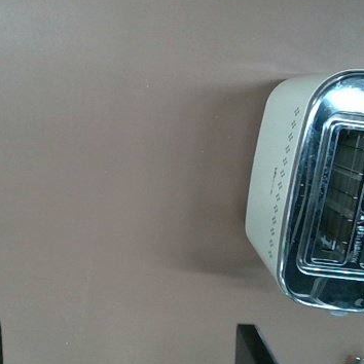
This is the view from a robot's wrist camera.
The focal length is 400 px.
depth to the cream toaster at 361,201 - 16.5 inches
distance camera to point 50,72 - 21.0 inches
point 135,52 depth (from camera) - 21.1 inches
